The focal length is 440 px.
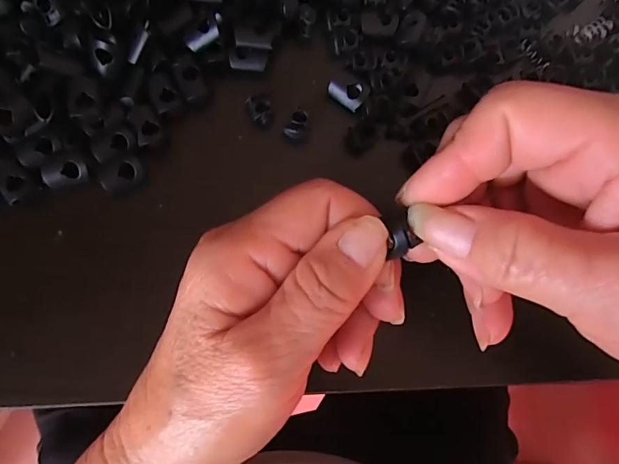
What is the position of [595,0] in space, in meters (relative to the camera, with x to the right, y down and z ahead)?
(0.164, -0.134, 0.259)

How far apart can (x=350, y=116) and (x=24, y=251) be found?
22.0cm

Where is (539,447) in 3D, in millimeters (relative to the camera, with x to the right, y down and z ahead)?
(556, 524, 1082)

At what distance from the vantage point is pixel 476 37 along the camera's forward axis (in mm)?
234

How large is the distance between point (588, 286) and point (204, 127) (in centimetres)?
17.3

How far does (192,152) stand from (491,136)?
14.1 cm

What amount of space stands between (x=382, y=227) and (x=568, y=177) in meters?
0.053

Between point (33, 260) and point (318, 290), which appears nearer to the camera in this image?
point (318, 290)

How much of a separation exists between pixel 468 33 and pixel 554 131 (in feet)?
0.460

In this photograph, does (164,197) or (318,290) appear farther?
(164,197)

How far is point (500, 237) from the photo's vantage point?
128 mm

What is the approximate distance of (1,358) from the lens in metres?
0.266

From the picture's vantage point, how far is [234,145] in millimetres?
219

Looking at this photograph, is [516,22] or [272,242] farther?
[516,22]

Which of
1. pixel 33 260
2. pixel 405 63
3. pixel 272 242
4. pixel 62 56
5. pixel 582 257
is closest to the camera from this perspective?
pixel 582 257

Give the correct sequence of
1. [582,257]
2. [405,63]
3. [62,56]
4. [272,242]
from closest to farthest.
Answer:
[582,257] < [272,242] < [62,56] < [405,63]

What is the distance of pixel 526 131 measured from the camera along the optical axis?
0.406 ft

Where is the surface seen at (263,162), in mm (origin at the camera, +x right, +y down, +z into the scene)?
(-24, -36, 224)

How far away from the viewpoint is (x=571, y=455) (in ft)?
3.368

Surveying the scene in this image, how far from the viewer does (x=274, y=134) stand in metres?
0.224

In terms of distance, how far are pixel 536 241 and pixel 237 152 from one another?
0.145 metres

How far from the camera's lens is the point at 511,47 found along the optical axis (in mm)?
236

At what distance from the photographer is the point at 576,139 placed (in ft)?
0.390
